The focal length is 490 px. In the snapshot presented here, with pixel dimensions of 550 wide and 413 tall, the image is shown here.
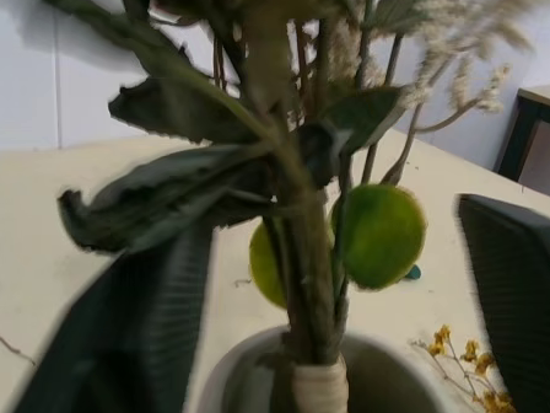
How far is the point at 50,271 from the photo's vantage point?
1.102ft

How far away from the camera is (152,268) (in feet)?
0.237

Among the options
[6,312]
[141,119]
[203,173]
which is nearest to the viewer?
[203,173]

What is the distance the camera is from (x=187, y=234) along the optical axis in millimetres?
79

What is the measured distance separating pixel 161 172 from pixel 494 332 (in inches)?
2.48

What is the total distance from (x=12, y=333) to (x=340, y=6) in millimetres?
274

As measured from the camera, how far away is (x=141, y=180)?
0.080 m

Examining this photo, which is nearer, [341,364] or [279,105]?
[279,105]

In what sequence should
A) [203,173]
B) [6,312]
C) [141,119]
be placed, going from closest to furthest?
[203,173] < [141,119] < [6,312]

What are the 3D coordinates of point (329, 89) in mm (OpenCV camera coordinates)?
(11, -24, 98)

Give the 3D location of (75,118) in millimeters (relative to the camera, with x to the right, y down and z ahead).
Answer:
(-200, -89, 494)

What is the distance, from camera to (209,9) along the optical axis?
90mm

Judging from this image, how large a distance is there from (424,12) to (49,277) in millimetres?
303

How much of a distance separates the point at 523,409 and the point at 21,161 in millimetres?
478

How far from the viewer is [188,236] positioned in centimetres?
7.9

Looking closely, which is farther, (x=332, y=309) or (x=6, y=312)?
(x=6, y=312)

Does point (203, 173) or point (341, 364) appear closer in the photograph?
point (203, 173)

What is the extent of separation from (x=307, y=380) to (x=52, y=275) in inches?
10.18

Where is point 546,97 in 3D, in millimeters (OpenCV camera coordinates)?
(570, -228, 967)

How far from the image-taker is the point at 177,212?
7.9cm

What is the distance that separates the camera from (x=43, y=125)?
18.91 inches

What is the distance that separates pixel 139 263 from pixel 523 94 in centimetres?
109.4

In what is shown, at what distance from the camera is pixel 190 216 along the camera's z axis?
0.080 meters
